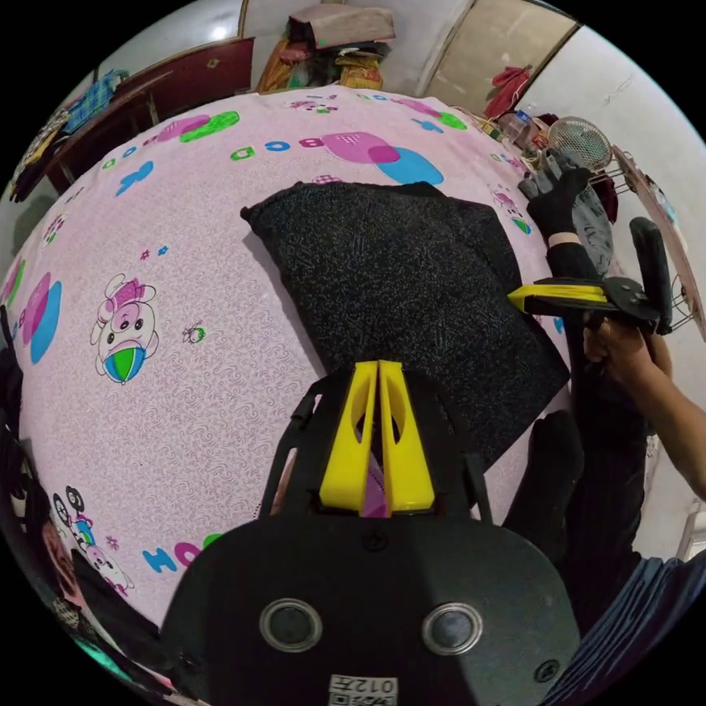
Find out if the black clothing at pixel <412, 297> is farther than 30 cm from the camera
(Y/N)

N

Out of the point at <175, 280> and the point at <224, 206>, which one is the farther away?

The point at <224, 206>

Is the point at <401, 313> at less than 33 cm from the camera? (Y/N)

Y

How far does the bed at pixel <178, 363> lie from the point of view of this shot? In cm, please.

Approximately 20 cm

